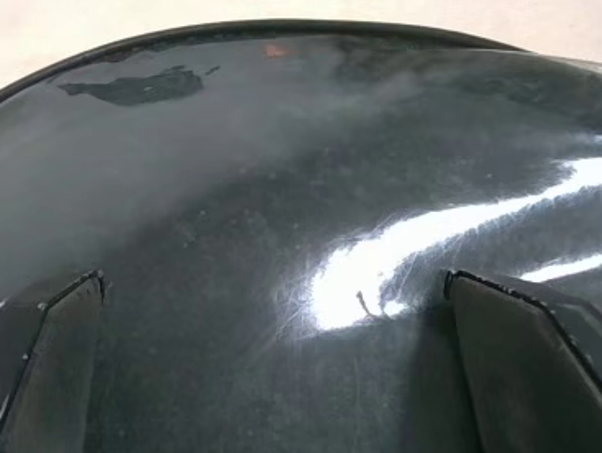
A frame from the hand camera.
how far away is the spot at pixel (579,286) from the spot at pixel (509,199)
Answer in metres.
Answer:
0.020 metres.
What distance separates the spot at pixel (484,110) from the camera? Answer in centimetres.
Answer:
13.6 centimetres.
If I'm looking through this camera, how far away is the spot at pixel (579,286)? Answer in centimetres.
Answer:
11.5 centimetres.
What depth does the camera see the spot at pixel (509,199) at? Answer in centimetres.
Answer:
12.4 centimetres.
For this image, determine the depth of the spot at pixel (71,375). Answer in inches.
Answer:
3.4 inches.
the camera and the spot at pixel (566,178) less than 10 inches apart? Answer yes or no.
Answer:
Yes.
